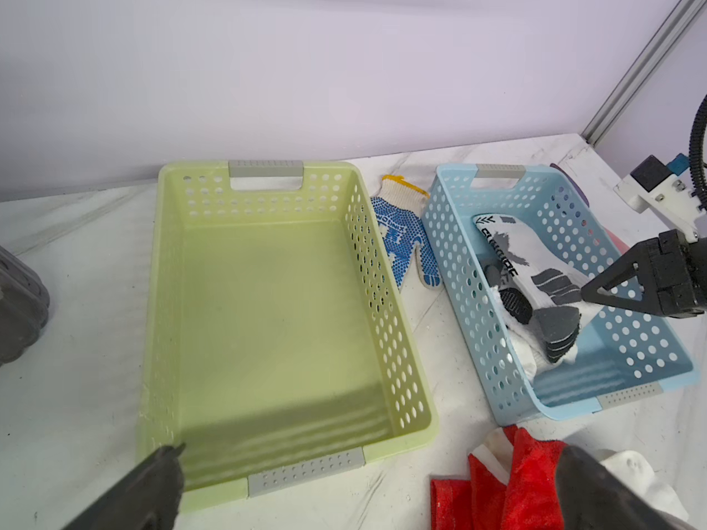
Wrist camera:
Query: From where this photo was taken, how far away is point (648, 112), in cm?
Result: 68.8
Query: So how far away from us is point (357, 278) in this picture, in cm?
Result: 44.2
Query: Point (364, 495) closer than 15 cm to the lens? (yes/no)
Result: No
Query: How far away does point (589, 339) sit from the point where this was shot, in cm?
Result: 46.5
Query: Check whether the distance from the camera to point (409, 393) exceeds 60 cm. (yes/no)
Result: No
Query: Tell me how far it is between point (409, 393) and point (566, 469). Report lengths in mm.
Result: 243
